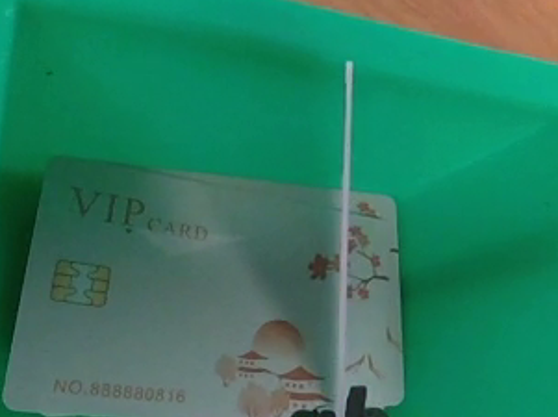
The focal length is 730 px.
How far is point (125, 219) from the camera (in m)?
0.160
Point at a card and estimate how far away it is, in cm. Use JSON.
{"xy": [180, 293], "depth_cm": 16.2}
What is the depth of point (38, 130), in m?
0.142
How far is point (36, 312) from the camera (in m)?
0.147
